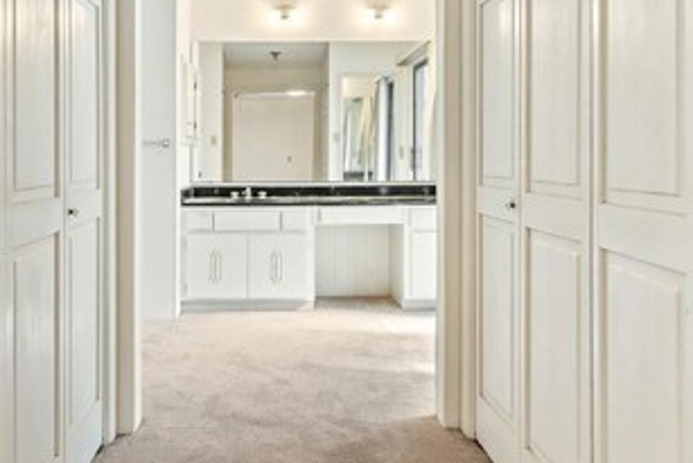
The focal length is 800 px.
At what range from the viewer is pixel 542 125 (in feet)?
7.39

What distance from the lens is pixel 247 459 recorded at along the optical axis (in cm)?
272

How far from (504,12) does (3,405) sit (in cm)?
189

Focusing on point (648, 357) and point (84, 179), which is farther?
point (84, 179)

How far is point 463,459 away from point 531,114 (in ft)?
3.96

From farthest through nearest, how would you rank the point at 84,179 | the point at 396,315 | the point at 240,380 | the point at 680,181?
the point at 396,315, the point at 240,380, the point at 84,179, the point at 680,181

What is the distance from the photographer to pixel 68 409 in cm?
229

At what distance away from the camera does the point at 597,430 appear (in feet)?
6.11

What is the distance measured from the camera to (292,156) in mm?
6115

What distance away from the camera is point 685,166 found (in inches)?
56.0

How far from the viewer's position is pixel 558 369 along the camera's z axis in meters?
2.14

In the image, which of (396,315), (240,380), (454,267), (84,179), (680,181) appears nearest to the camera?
(680,181)

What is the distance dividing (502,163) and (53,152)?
1415mm

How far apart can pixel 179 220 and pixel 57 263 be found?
3.17m

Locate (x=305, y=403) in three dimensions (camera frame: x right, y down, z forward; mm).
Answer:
(-179, 730, 3401)

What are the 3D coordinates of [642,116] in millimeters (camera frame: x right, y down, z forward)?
(577, -227, 1619)

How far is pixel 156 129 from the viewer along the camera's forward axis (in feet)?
17.1

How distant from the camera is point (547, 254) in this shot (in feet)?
7.31

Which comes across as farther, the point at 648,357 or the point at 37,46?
the point at 37,46

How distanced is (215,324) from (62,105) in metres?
3.00

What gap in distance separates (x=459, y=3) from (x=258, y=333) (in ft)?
8.12

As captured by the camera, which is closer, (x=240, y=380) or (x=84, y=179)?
(x=84, y=179)

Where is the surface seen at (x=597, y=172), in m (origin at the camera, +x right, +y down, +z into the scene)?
(0.56, -0.13, 1.85)
